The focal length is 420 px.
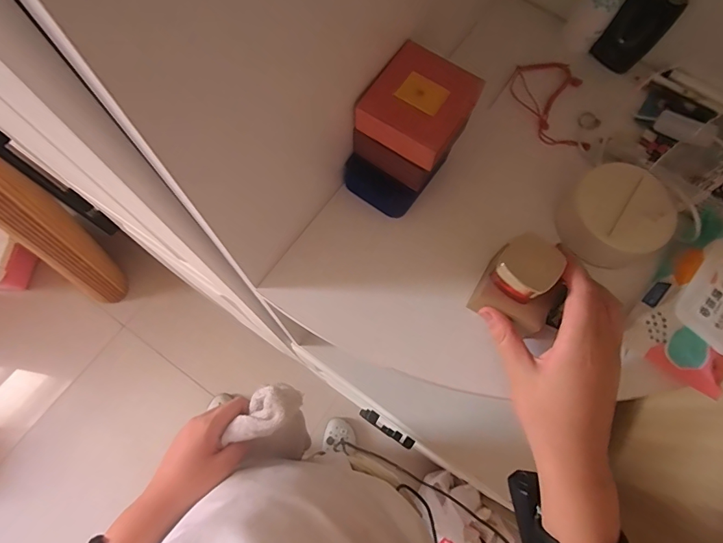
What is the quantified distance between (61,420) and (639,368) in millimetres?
1740

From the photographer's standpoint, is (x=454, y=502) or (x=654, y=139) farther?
(x=454, y=502)

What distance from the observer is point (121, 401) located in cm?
151.9

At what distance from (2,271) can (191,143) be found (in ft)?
4.75

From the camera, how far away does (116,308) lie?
151.2 centimetres

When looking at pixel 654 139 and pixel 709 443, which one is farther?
pixel 709 443

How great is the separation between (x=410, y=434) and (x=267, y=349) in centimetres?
85.8

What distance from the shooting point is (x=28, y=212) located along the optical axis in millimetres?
1047

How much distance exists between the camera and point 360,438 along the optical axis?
1.41 m

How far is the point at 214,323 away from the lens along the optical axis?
1538mm

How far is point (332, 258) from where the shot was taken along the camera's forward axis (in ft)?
1.40

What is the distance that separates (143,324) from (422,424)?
1152 millimetres

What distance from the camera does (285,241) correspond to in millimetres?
414

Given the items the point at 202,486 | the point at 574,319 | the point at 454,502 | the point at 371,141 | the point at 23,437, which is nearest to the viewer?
the point at 574,319

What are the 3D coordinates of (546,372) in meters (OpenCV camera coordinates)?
(0.147, 0.080, 0.334)

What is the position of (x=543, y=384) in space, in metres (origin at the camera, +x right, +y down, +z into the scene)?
(0.144, 0.090, 0.334)

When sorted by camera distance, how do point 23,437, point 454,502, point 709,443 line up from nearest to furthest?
point 709,443 < point 454,502 < point 23,437

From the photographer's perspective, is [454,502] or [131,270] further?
[131,270]

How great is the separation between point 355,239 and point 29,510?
166.2 centimetres

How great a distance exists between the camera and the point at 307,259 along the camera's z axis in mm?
419

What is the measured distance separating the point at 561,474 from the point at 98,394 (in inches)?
64.44

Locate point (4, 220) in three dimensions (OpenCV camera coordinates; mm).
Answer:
(-869, -124, 1024)

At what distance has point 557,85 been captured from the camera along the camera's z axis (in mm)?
474
